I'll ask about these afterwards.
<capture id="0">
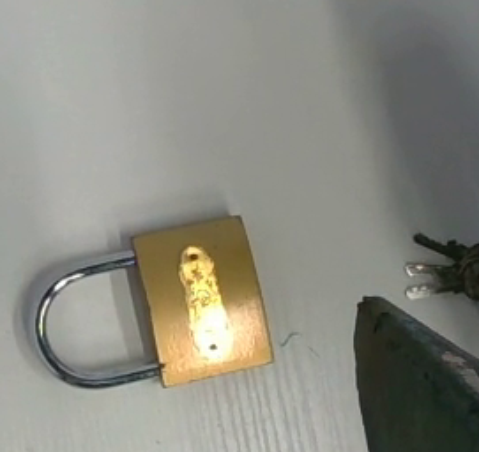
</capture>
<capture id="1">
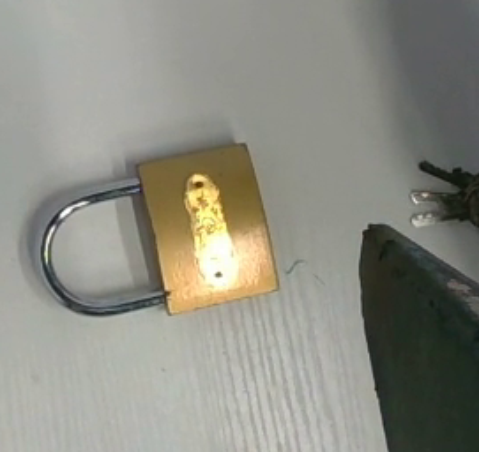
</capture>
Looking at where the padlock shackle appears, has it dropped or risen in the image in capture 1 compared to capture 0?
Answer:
Risen.
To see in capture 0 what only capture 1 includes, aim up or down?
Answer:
Down.
